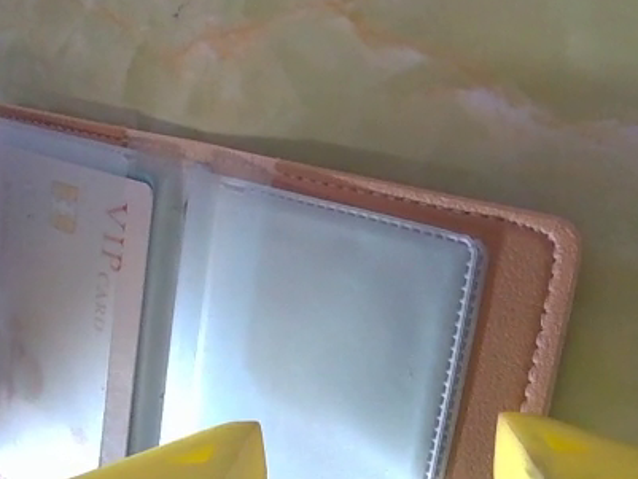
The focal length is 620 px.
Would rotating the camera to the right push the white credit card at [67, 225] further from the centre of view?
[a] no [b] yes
b
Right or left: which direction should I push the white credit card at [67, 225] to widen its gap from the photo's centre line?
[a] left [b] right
a
